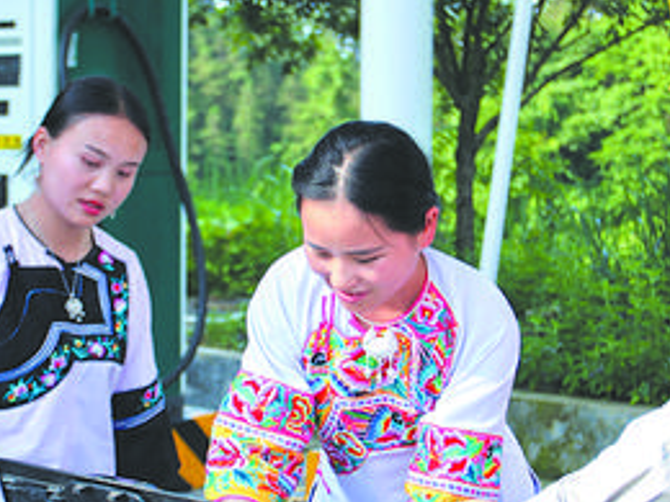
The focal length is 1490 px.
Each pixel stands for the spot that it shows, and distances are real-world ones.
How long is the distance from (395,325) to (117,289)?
71 cm

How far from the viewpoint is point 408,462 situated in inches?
99.2

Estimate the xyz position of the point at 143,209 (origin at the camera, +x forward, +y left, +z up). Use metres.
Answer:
(6.83, 0.88, 0.19)

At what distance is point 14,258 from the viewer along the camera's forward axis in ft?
9.07

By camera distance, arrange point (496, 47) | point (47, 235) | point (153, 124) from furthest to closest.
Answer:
1. point (496, 47)
2. point (153, 124)
3. point (47, 235)

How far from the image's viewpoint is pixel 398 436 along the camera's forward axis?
8.22 feet

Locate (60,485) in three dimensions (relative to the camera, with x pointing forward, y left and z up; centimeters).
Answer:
(199, 37, -31)

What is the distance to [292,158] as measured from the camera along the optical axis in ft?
43.4

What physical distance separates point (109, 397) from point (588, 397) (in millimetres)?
4205

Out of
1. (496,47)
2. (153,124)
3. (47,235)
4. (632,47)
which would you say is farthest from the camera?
(632,47)

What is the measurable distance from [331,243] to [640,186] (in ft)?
20.9

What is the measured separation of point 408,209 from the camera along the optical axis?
239 centimetres

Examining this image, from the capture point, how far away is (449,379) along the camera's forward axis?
246cm

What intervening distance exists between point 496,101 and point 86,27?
174 inches

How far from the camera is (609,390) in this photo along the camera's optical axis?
679cm

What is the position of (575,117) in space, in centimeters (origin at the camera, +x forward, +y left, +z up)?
(1256, -202, 112)

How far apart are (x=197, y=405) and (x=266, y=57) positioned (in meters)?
2.55

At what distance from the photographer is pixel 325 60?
15527mm

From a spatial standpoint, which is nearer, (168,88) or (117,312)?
(117,312)

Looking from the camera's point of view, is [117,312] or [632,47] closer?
[117,312]

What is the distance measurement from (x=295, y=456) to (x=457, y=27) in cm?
681

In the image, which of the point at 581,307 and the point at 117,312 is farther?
the point at 581,307

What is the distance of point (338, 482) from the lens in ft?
8.42
